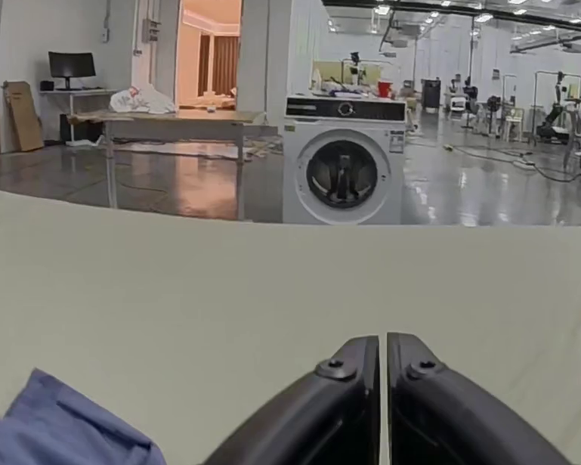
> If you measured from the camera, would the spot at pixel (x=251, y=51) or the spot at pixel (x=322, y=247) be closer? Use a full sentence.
Between the spot at pixel (x=251, y=51) and the spot at pixel (x=322, y=247), the one that comes first in depth is the spot at pixel (x=322, y=247).
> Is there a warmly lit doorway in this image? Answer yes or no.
yes
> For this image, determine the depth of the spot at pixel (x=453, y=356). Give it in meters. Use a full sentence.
The photo places the spot at pixel (x=453, y=356) at a depth of 0.51 metres.
